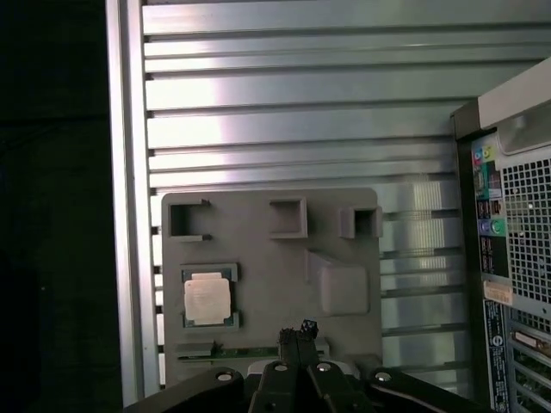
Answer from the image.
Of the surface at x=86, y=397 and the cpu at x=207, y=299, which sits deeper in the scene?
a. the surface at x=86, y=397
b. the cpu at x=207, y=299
a. the surface at x=86, y=397
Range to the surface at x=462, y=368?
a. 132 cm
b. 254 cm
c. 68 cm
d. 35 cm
d. 35 cm
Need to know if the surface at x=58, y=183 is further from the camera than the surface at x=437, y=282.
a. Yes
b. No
a. Yes
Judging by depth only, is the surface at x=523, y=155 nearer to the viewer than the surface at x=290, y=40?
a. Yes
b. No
a. Yes
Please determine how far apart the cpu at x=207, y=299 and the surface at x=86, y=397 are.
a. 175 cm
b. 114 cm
b. 114 cm
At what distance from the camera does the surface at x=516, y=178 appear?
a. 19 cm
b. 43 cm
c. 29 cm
c. 29 cm
